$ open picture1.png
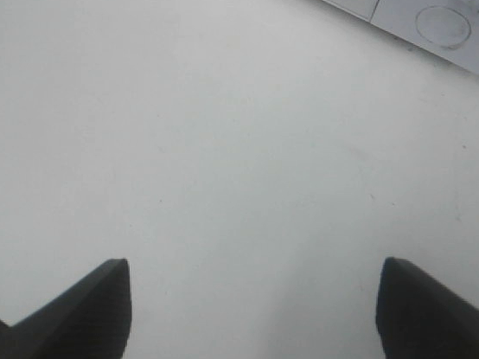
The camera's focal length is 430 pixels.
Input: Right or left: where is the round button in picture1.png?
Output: right
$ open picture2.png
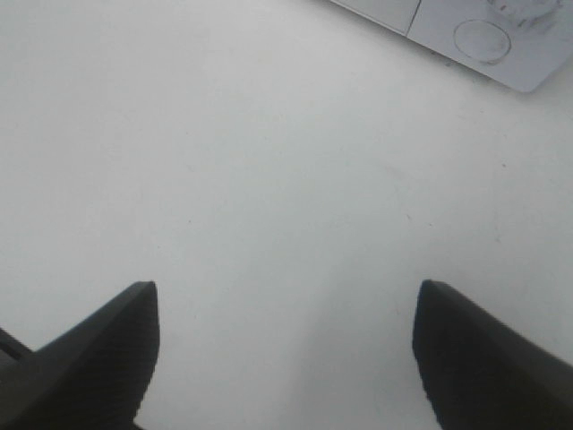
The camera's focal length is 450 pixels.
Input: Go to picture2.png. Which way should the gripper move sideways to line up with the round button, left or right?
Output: right
